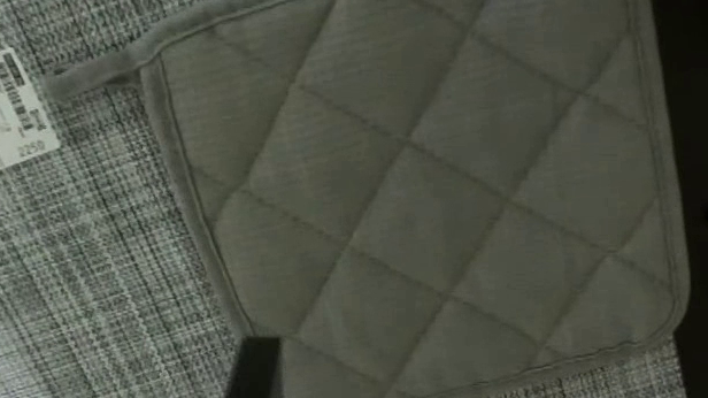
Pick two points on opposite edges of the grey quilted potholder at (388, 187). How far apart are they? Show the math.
Physical size: about 20.9 cm
Edge pixels: (200, 247), (663, 101)
Size in pixels = sqrt((663 - 200)^2 + (247 - 101)^2) = 485 px
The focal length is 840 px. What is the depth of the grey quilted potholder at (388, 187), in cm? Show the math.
Depth = focal length * physical size / size in pixels = 840 * 20.9 / 485 = 36.2 cm
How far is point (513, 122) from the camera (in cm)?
36.3
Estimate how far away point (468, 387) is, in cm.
41.3
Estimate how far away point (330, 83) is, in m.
0.353
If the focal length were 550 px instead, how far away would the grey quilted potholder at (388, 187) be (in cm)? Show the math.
Depth = focal length * physical size / size in pixels = 550 * 20.9 / 485 = 23.7 cm
